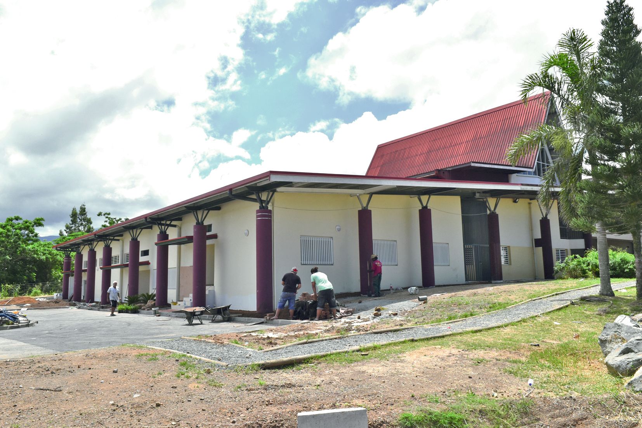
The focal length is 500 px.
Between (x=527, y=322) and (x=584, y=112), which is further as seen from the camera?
(x=584, y=112)

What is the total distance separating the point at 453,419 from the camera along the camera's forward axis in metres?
5.41

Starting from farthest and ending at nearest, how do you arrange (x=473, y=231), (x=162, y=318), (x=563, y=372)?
(x=473, y=231)
(x=162, y=318)
(x=563, y=372)

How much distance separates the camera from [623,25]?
12812 mm

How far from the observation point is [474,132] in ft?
92.5

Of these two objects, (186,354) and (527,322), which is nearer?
(186,354)

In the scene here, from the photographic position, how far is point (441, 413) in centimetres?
549

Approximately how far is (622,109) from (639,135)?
1.19 metres

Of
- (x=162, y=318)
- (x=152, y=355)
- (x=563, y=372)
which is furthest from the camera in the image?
(x=162, y=318)

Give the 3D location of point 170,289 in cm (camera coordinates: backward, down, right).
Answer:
(-2530, 382, -759)

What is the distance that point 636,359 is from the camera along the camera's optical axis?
6820 millimetres

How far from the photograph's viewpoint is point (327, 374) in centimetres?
727

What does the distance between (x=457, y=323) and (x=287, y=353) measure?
4437 millimetres

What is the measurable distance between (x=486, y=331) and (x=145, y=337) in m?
8.20

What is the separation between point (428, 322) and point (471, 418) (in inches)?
249

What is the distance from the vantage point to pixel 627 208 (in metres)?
12.3

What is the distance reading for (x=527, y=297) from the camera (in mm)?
14469

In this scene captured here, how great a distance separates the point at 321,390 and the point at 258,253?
10.7m

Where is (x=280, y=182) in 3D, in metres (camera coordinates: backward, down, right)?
(-16.86, -1.05, -1.35)

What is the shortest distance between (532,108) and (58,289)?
151ft

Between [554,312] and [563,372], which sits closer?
[563,372]

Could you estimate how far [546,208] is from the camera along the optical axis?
25.9 metres

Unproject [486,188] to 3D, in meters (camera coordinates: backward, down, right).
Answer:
(-21.09, -1.07, 6.93)
